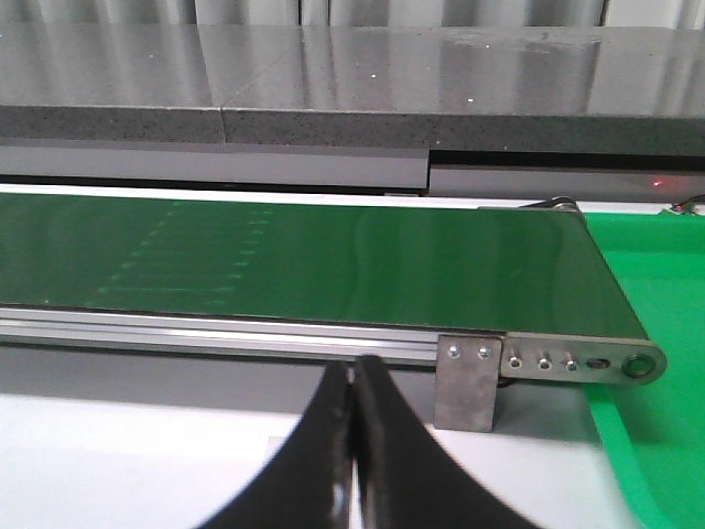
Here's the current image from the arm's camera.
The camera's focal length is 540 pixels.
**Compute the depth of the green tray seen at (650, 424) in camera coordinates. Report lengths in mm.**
About 314 millimetres.

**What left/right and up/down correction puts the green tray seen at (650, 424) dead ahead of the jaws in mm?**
Right: 171 millimetres / down: 132 millimetres.

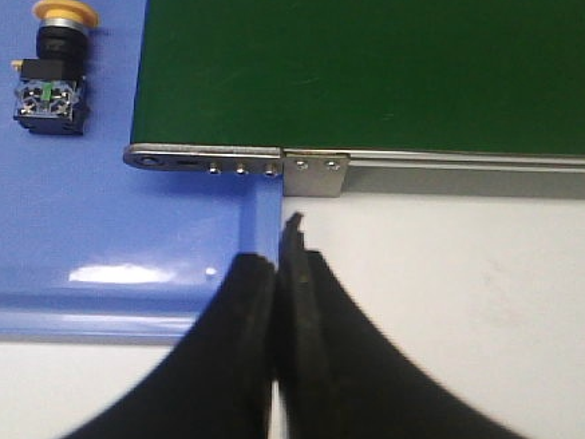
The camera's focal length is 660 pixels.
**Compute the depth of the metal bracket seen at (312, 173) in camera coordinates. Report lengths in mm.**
About 341 millimetres.

